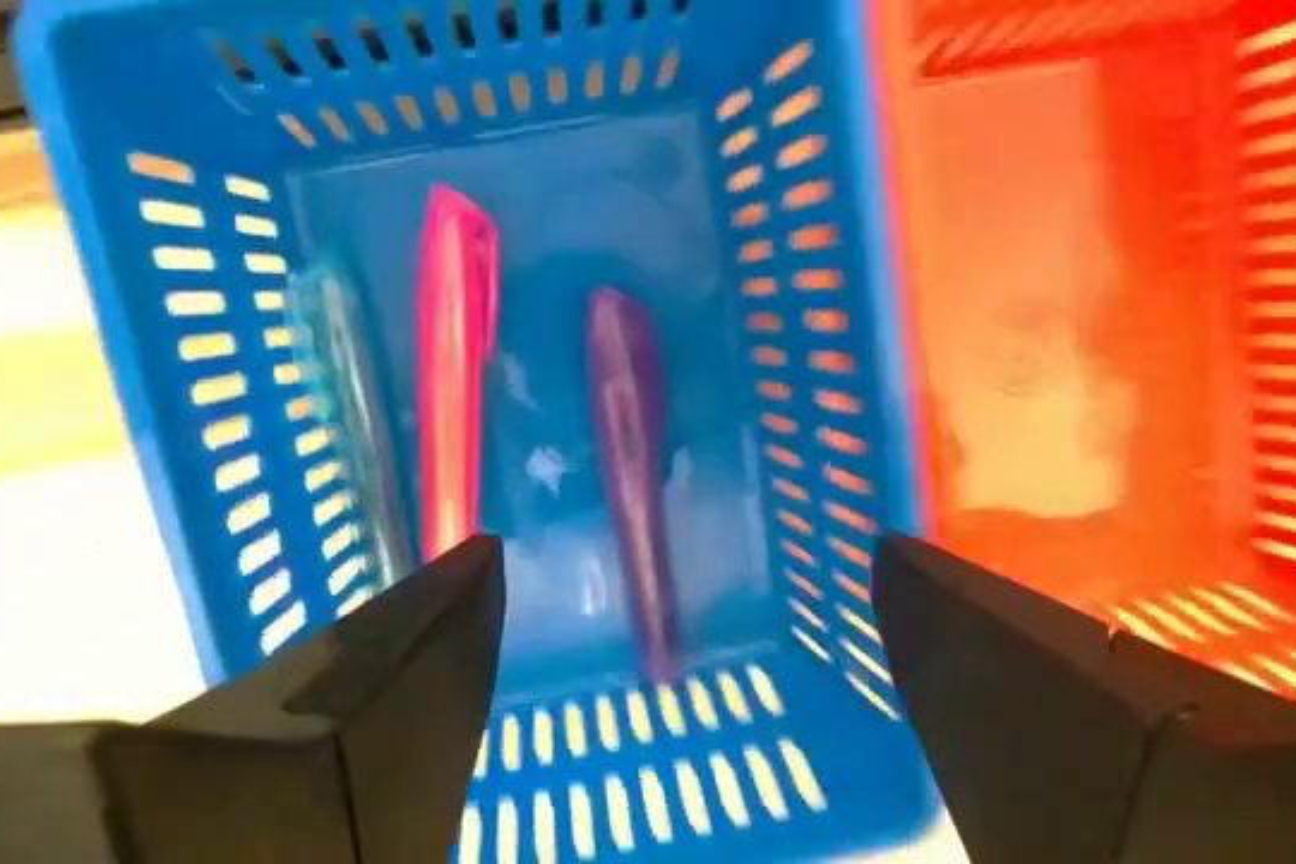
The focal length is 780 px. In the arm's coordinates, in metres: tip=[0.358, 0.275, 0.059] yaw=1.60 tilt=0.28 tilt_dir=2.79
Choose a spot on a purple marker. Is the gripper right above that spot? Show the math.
Purple marker: at (627, 385)
Where the gripper would land: (645, 502)
Gap right in the picture ≈ -0.004 m
Gap up in the picture ≈ 0.025 m
Picture right, in the arm's axes = (cos(yaw), sin(yaw)) = (cos(1.60), sin(1.60)) = (-0.029, 1.000)
Picture up, in the arm's axes = (-sin(yaw), cos(yaw)) = (-1.000, -0.029)
Move = gap right · picture right + gap up · picture up = -0.004 · (-0.029, 1.000) + 0.025 · (-1.000, -0.029) = (-0.025, -0.005) m
New position = tip + move = (0.358, 0.275) + (-0.025, -0.005) = (0.333, 0.270) m
Distance to move = √((-0.025)² + (-0.005)²) = 0.025 m
Lined up (within 0.02 m)? 0.025 ≥ 0.02, so no
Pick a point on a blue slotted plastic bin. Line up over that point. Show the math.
Blue slotted plastic bin: at (649, 128)
Where the gripper would land: (645, 502)
Gap right in the picture ≈ 0.001 m
Gap up in the picture ≈ 0.078 m
Picture right, in the arm's axes = (cos(yaw), sin(yaw)) = (cos(1.60), sin(1.60)) = (-0.029, 1.000)
Picture up, in the arm's axes = (-sin(yaw), cos(yaw)) = (-1.000, -0.029)
Move = gap right · picture right + gap up · picture up = 0.001 · (-0.029, 1.000) + 0.078 · (-1.000, -0.029) = (-0.078, -0.001) m
New position = tip + move = (0.358, 0.275) + (-0.078, -0.001) = (0.280, 0.274) m
Distance to move = √((-0.078)² + (-0.001)²) = 0.078 m
Already lined up (within 0.02 m)? 0.078 ≥ 0.02, so no
